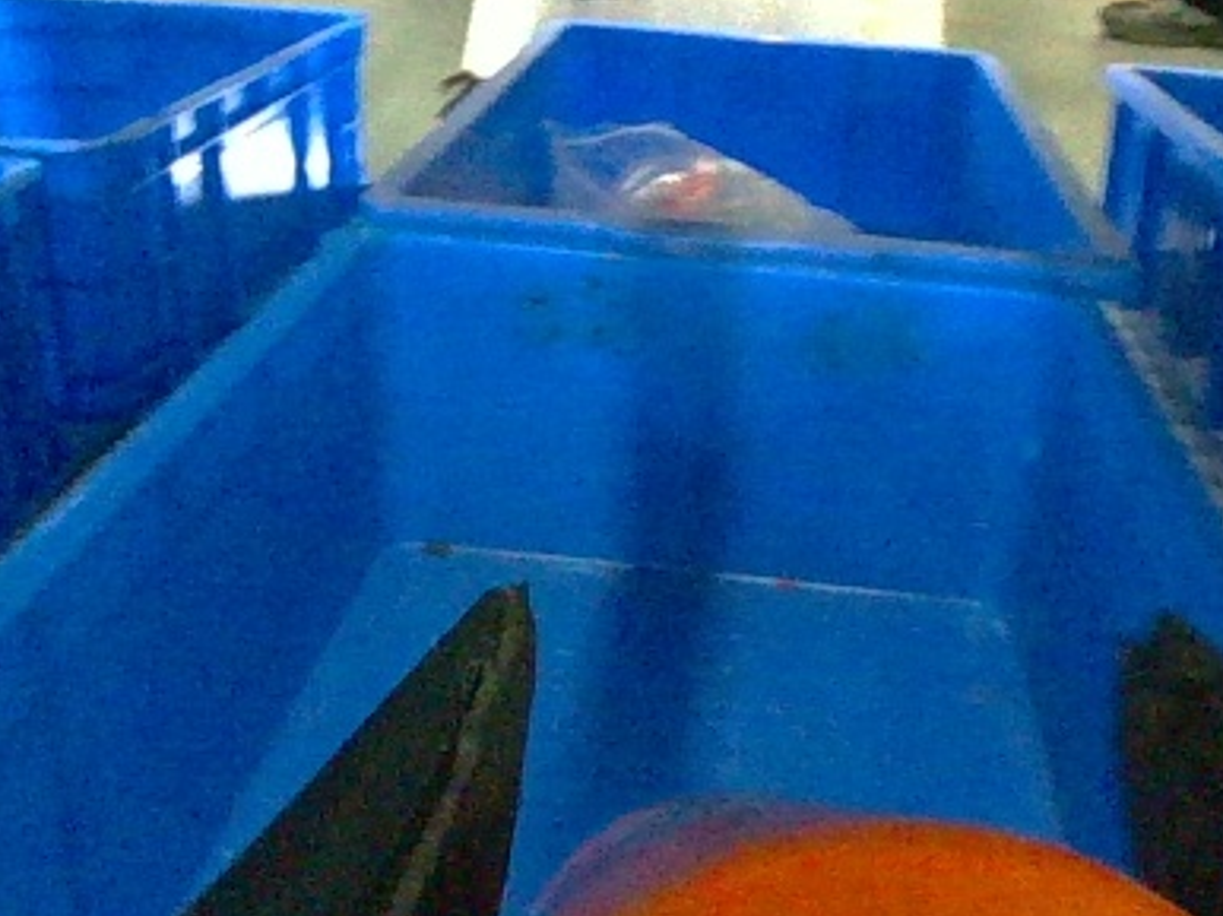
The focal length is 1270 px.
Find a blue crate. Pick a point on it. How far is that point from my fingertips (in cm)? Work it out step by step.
Where the fingertips would meet: at (806, 577), depth ~ 10.1 cm
Blue crate: at (910, 141), depth ~ 93.4 cm
Ahead = object depth - fingertip depth = 93.4 - 10.1 = 83.3 cm
Right of the fingertips ~ 15.1 cm
Down from the fingertips ~ -13.4 cm
Distance = sqrt(ahead**2 + right**2 + down**2) = sqrt(83.3**2 + 15.1**2 + (-13.4)**2) = 85.7 cm
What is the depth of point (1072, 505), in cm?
51.4
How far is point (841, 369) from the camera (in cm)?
54.7
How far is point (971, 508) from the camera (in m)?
0.563
